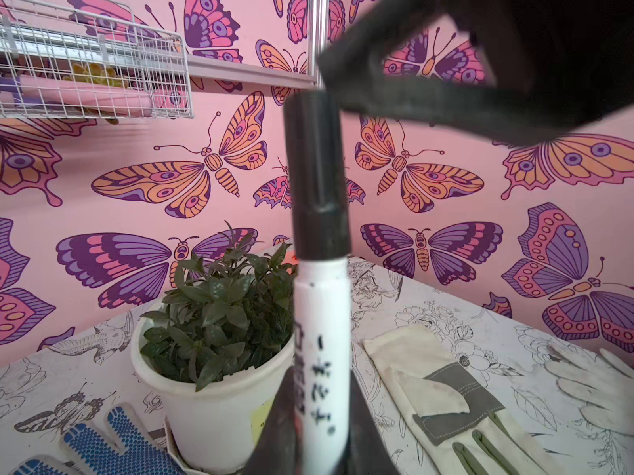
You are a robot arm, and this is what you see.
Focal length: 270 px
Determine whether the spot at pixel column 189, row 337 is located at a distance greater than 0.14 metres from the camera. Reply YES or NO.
YES
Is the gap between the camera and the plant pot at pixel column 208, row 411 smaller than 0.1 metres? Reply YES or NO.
NO
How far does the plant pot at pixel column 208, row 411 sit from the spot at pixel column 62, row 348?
0.357 metres
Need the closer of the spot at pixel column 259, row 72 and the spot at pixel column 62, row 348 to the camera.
The spot at pixel column 62, row 348
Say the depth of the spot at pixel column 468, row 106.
0.071 metres
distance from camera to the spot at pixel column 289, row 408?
0.065 metres
